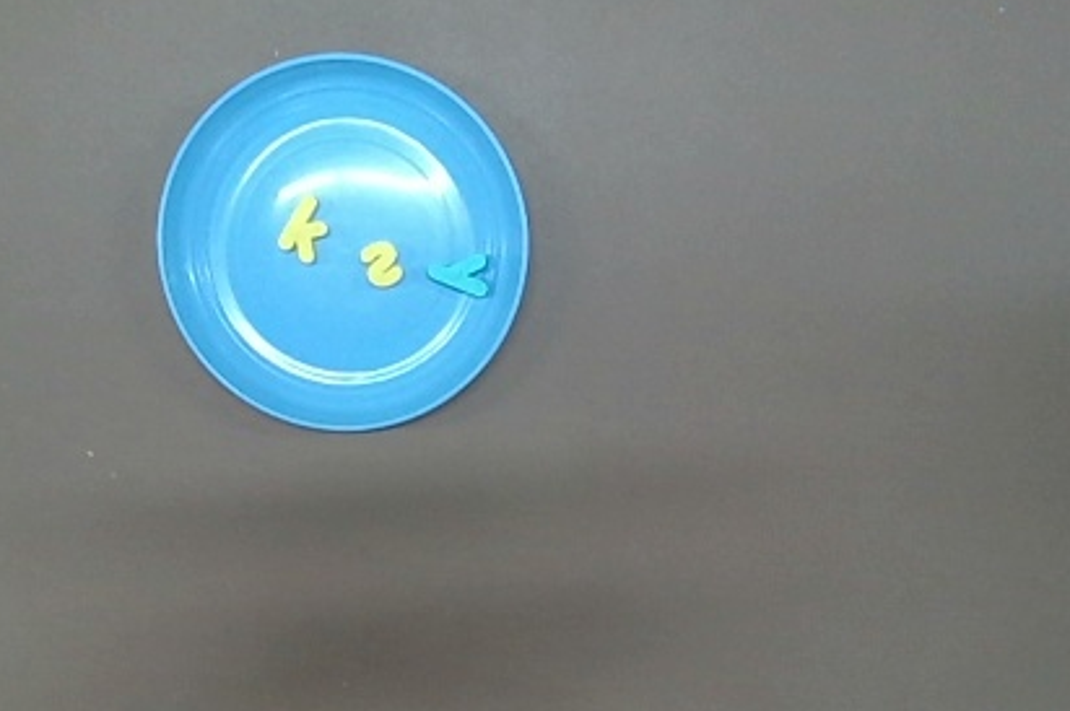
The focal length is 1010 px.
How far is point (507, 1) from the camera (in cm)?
53.8
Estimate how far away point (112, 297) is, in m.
0.566
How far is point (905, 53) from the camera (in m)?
0.544
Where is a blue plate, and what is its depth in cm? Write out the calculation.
Position in the image: (341, 206)
Edge pixels: (342, 55), (342, 429)
Size in the image = 429 - 55 = 374 px
Actual size ≈ 19.9 cm
Distance = focal length * actual size / size in the image = 1010 * 19.9 / 374 = 53.7 cm
